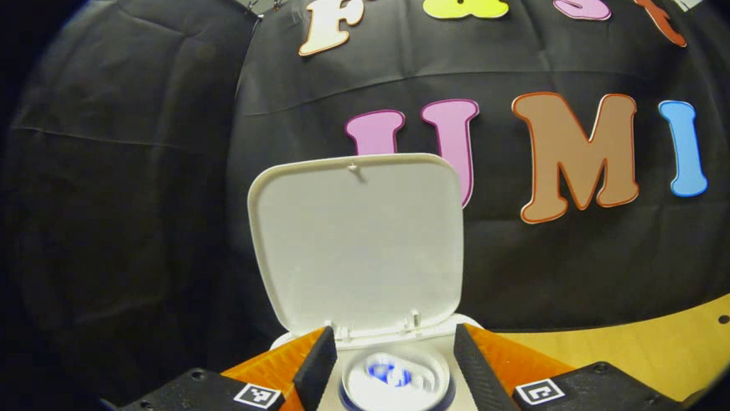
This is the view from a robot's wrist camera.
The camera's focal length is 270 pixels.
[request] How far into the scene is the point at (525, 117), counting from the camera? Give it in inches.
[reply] 16.7 in.
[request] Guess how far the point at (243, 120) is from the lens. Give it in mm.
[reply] 731 mm.
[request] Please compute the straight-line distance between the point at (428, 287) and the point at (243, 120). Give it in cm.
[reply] 76.6 cm.
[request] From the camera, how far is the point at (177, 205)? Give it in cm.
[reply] 52.9 cm.
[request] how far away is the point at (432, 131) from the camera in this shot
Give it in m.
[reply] 0.538 m.
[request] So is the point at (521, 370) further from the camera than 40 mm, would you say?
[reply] Yes.
